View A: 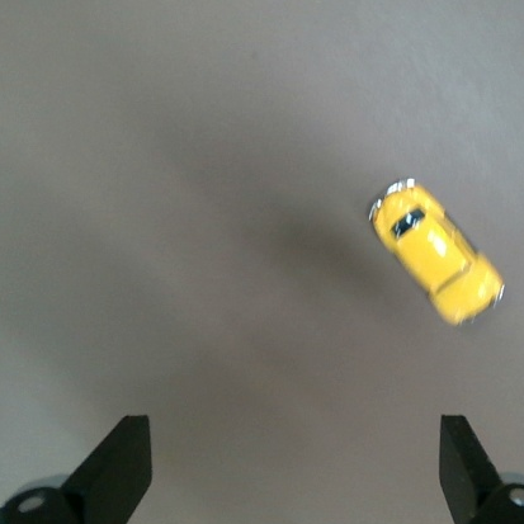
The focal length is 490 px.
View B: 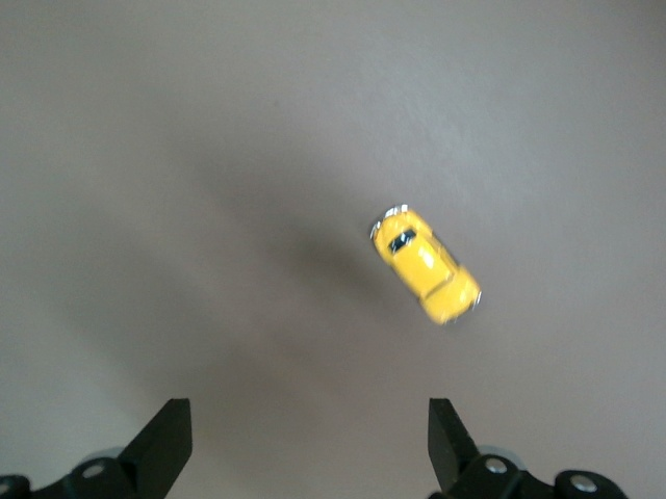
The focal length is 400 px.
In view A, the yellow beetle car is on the right.
